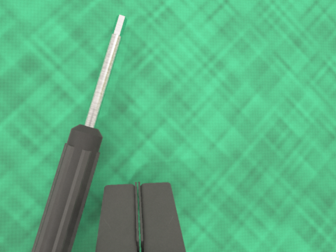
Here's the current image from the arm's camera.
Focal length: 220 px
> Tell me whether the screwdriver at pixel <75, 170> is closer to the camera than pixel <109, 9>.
yes
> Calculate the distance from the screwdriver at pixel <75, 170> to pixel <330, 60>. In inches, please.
I get 6.0 inches.
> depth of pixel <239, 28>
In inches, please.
The depth is 5.0 inches.
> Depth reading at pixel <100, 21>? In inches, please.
Maybe 4.2 inches.
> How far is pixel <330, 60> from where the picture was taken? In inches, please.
That's 5.6 inches.
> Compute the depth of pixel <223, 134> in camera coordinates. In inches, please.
The camera is 4.8 inches from pixel <223, 134>.
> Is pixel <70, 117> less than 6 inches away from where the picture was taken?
yes
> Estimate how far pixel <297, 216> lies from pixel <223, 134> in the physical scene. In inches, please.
That's roughly 2.4 inches.
